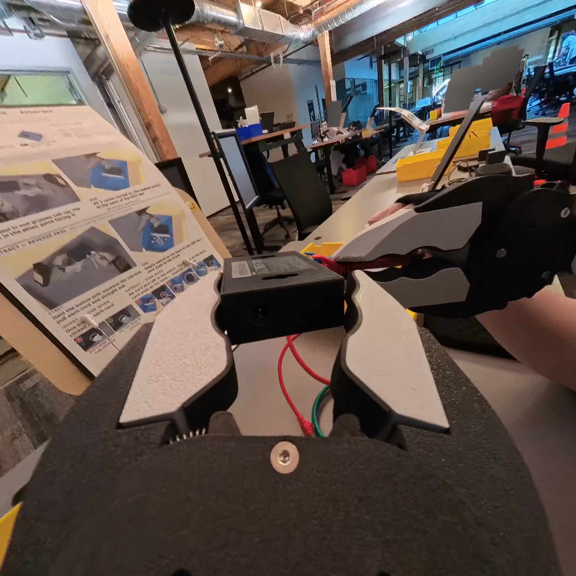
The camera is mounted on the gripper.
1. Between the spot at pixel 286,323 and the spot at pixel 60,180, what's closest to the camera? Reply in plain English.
Closer: the spot at pixel 286,323
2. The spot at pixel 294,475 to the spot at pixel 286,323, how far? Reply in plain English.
roughly 0.063 m
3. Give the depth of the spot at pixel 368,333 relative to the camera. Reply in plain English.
Around 0.086 m.
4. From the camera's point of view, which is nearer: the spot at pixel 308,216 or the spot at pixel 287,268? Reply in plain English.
Going with the spot at pixel 287,268.
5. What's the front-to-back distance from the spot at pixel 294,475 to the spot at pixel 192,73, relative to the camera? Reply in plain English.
4.797 m more distance.
